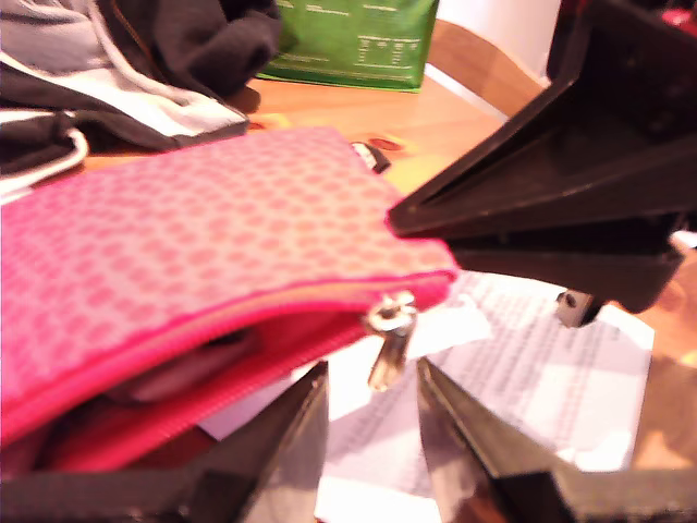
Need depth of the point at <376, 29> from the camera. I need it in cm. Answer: Around 45.5 centimetres.
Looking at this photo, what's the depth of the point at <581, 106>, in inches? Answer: Around 5.6 inches.
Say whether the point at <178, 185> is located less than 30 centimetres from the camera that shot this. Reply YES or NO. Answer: YES.
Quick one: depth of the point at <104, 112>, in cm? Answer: Around 31.3 centimetres.
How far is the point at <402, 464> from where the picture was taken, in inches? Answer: Around 7.8 inches.
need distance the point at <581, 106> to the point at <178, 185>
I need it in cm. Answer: Around 12.4 centimetres.
